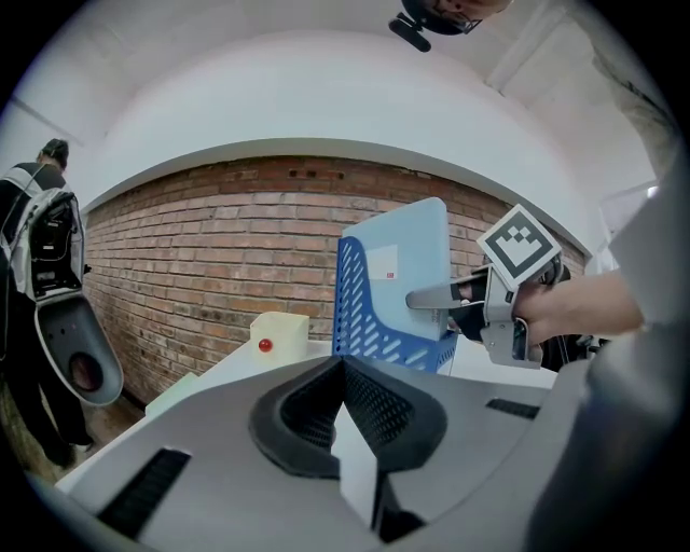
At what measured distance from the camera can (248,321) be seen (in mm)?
530

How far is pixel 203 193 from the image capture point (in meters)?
0.53

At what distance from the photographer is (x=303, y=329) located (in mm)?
369

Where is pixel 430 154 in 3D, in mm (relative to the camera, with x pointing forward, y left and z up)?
(459, -311, 436)

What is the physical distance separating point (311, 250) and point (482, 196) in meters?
0.89

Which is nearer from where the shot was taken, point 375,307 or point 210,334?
point 375,307

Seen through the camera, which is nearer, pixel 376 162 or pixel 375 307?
pixel 375 307

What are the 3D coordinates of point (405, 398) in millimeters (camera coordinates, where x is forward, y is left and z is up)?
(56, -26, -51)

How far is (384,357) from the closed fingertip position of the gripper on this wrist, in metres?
0.18

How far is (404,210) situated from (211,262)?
0.67m

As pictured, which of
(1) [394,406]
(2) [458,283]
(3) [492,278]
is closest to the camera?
(1) [394,406]

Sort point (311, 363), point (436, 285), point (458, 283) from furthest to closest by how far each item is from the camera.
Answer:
1. point (436, 285)
2. point (458, 283)
3. point (311, 363)

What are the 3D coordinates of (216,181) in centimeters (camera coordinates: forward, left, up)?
(53.6, 54.8, 41.0)

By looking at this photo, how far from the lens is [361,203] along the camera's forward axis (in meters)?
0.58

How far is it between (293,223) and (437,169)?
1.979ft

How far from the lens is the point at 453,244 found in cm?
60.8

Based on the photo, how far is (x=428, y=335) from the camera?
208 mm

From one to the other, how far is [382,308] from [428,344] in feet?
0.31

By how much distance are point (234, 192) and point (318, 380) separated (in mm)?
744

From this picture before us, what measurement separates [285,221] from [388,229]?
1.393ft

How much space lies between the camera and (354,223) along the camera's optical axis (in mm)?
576

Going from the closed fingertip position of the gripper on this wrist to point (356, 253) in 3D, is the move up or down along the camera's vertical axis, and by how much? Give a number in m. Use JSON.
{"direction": "up", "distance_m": 0.100}

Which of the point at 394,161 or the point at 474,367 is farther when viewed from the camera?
the point at 394,161

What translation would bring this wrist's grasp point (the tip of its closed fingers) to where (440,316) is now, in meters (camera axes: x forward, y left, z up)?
(0.088, -0.123, -0.001)

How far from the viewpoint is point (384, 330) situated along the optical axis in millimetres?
268

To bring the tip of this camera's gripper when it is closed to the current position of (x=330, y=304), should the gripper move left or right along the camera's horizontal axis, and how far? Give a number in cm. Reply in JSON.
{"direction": "left", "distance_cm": 5.3}

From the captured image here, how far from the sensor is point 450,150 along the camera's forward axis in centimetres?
45.8
